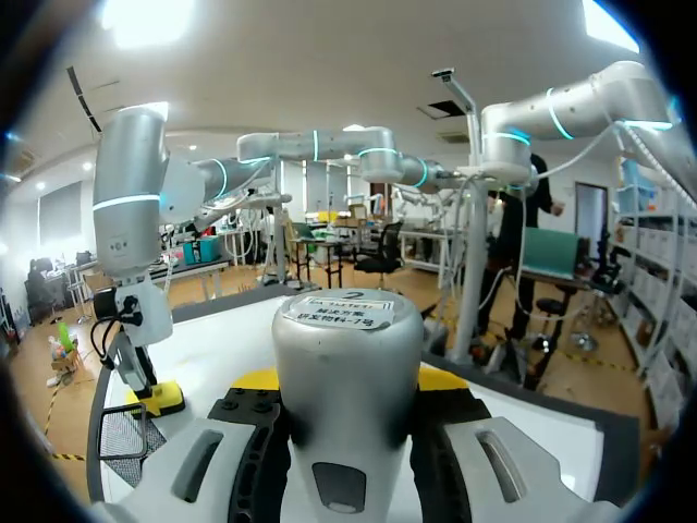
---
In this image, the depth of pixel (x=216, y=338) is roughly 0.47 metres.
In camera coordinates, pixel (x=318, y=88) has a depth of 2.20 metres.
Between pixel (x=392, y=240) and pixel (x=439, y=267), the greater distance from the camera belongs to pixel (x=439, y=267).
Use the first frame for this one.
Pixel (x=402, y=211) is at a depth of 3.58 metres.
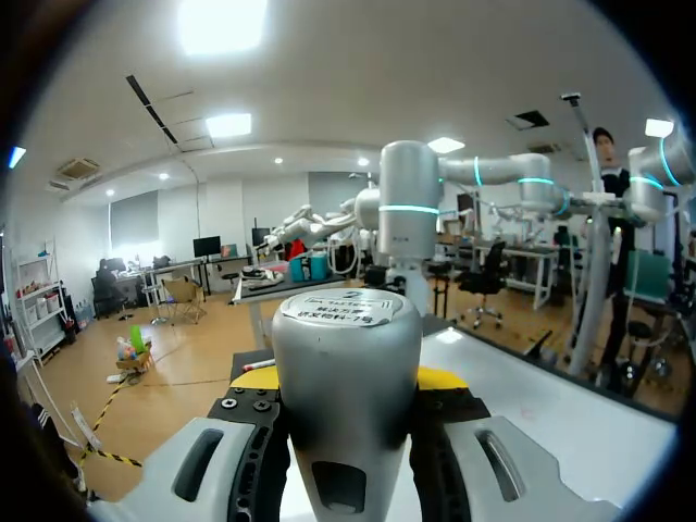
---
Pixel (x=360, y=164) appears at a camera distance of 4.71 metres.
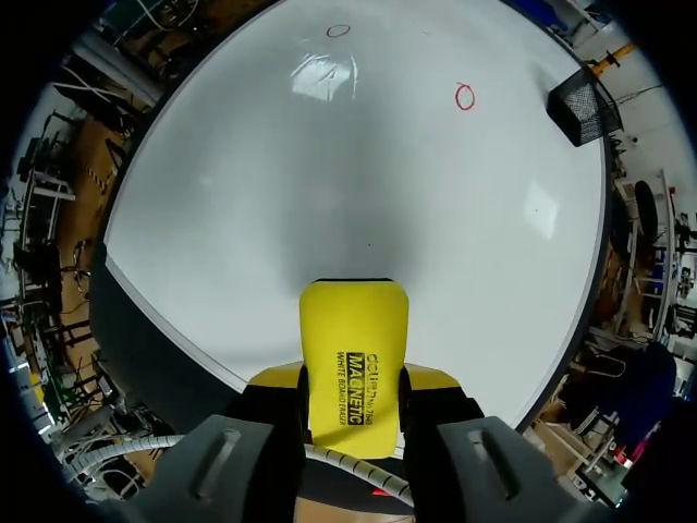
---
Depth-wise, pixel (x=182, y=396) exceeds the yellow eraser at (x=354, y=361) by 0.08 metres.
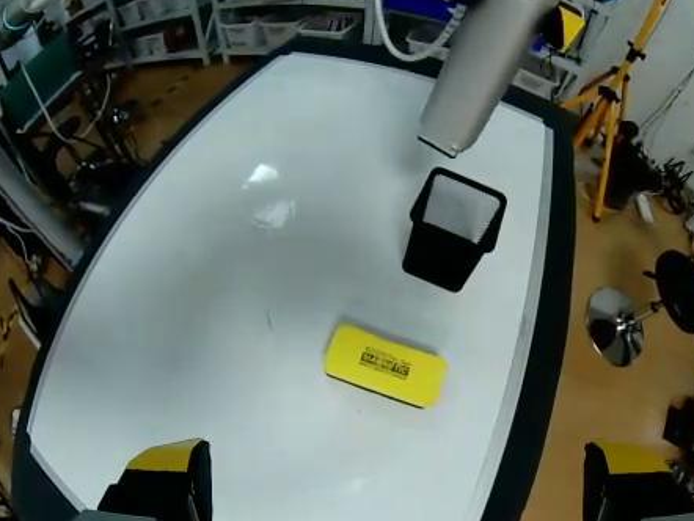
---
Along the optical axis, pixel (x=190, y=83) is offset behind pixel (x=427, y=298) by 1.70 metres.
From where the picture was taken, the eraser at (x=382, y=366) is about 0.29 metres away.
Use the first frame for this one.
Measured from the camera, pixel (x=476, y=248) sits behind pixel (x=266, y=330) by 0.39 metres.
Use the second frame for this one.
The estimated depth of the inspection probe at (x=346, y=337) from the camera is 0.06 metres.
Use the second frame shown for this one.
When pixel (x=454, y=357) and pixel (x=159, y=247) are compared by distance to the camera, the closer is pixel (x=454, y=357).
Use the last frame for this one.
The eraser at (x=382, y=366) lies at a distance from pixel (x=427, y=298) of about 0.10 metres.
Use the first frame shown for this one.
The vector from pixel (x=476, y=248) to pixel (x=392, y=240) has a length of 1.64 metres.
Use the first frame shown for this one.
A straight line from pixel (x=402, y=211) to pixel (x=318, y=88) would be 2.27 metres long.
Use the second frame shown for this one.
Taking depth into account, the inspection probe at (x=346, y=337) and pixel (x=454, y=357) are 0.55 metres apart.
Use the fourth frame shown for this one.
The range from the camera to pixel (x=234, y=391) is 0.31 metres.
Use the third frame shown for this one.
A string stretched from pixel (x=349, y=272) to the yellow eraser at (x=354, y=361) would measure 0.08 metres.
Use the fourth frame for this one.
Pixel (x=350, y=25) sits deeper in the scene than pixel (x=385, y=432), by 1.41 metres.
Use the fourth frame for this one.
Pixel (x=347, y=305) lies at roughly 0.35 metres from the camera.
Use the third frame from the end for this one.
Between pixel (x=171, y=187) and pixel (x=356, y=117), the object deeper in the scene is pixel (x=171, y=187).
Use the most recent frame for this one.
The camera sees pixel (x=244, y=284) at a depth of 0.36 metres.
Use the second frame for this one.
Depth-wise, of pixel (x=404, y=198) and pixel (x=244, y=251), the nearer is pixel (x=404, y=198).
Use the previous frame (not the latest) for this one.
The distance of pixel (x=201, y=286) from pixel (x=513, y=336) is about 0.30 metres.
